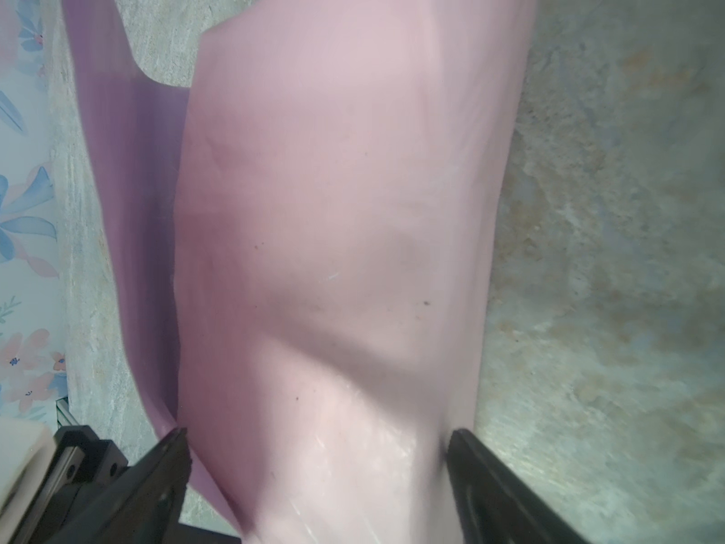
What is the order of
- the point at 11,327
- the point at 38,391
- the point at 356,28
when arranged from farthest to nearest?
the point at 38,391, the point at 11,327, the point at 356,28

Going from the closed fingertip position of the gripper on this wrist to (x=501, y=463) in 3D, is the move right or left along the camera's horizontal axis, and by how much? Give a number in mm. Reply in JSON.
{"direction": "right", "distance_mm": 48}

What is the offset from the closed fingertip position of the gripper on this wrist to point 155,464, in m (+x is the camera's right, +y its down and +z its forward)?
(-0.038, -0.005, -0.023)

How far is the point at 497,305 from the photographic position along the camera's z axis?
153mm

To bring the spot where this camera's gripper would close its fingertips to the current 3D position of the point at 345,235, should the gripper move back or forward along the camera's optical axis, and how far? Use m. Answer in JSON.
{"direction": "forward", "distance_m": 0.024}

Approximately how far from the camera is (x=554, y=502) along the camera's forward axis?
0.494 feet

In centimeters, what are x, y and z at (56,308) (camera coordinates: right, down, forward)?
(-59.4, 6.7, 51.4)

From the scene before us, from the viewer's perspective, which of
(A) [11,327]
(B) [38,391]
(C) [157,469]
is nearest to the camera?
(C) [157,469]

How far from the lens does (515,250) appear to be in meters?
0.15

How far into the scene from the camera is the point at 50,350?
51.3cm

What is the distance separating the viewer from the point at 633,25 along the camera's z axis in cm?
12.6

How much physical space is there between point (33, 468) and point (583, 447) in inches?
8.18

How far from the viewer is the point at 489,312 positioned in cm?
15.5

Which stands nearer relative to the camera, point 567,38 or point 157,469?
point 157,469

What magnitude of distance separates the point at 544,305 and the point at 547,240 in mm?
26

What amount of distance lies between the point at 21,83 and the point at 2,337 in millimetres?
417

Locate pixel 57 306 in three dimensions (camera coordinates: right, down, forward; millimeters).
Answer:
(-594, 63, 515)

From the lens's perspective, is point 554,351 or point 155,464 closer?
point 155,464

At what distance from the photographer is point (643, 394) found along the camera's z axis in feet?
0.44

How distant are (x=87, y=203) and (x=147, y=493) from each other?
0.48 m

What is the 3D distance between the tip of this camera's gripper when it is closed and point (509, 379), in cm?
10.2

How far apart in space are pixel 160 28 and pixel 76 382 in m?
0.54

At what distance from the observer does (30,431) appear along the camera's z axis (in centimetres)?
8.2

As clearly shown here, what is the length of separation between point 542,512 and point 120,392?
49.0 centimetres

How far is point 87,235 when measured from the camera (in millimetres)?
385

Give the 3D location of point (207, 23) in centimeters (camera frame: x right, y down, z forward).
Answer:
(-12.5, -18.8, 23.0)

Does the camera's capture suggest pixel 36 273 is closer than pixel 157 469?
No
